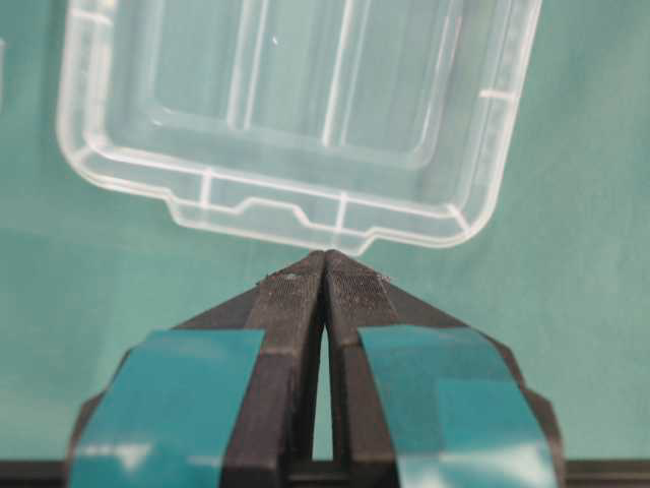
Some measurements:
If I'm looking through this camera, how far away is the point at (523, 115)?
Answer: 301 millimetres
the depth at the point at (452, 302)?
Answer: 316 millimetres
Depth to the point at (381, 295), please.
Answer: 112 millimetres
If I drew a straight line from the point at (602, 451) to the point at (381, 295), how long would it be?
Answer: 276 millimetres
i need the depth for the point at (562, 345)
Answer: 320 millimetres
